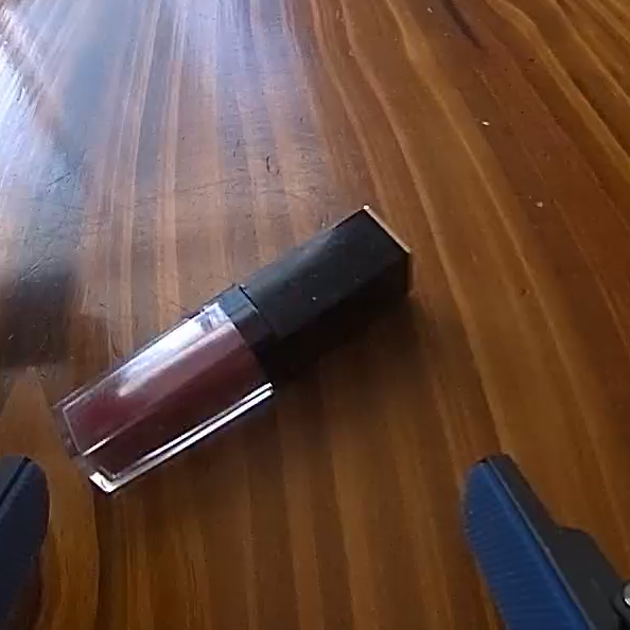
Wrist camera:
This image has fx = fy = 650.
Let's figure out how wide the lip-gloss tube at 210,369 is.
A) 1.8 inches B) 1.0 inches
B)

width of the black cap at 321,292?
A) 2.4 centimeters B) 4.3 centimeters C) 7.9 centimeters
A)

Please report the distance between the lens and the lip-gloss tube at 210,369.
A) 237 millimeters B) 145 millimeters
B)

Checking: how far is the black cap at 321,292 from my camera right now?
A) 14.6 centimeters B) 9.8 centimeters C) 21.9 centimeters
A)

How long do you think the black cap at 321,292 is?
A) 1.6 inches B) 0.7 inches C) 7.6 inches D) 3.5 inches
A)

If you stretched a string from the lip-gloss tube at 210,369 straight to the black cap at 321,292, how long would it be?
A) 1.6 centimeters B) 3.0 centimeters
B)

